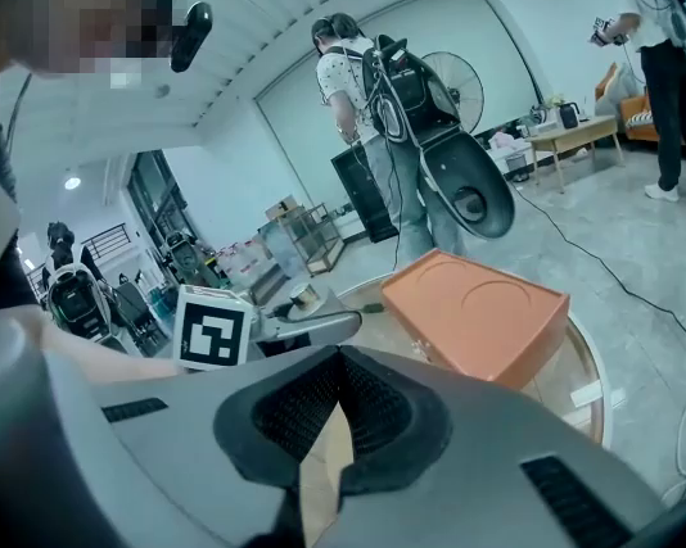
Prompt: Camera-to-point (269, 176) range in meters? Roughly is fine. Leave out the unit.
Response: 2.6

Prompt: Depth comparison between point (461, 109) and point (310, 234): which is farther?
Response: point (310, 234)

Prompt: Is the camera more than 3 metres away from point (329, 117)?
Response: nope

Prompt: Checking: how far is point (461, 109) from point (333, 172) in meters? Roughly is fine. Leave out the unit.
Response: 1.7

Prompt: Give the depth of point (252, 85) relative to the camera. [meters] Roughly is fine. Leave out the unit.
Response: 1.8

